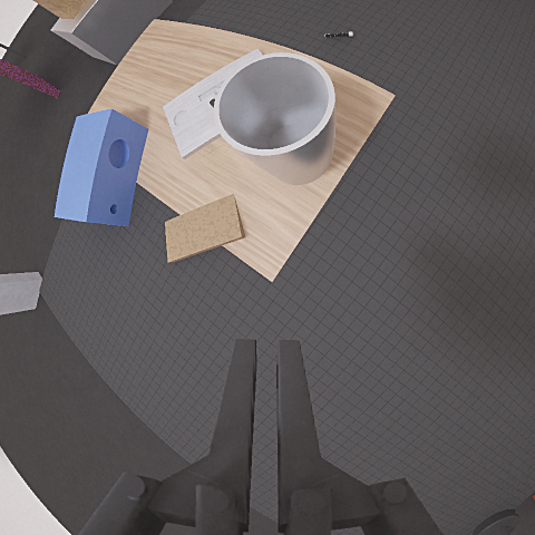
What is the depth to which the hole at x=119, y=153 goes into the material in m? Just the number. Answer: 0.012
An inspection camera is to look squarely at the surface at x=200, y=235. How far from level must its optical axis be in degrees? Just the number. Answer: 76
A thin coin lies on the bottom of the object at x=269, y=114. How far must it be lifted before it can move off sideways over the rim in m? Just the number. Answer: 0.115
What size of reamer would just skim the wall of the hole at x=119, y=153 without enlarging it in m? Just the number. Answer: 0.039
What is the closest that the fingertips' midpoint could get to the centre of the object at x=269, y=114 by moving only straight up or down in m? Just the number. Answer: 0.148
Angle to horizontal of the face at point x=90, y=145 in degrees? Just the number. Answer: 0
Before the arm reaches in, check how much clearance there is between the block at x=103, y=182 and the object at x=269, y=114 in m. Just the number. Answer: 0.151
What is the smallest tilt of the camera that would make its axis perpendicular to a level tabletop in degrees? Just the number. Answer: 16
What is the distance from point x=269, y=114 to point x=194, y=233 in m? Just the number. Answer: 0.162
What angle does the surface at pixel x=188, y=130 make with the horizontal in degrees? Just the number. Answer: 1
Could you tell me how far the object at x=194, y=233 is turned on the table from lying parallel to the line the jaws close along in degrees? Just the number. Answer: 18
